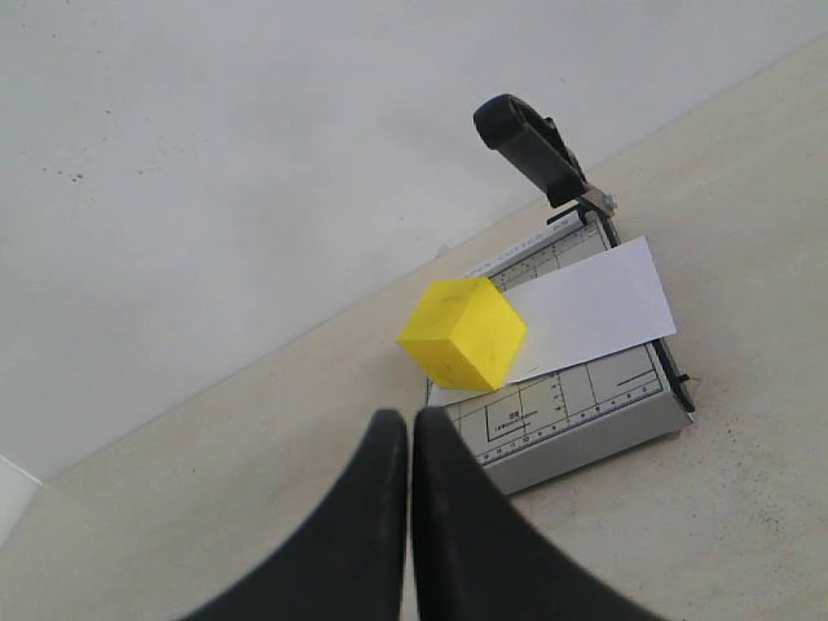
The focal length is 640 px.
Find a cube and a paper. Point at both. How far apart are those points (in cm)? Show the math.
Cube: pixel (463, 330), depth ≈ 44.1 cm
Paper: pixel (599, 307), depth ≈ 45.5 cm
Offset in the image plane ≈ 9.9 cm
Depth offset = 45.5 - 44.1 = 1.4 cm
Total distance = √(offset in the image plane² + depth offset²) = √(9.9² + 1.4²) = 10.0 cm
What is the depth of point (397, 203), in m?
0.71
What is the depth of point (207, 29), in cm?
61.2
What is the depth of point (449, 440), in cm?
10.2
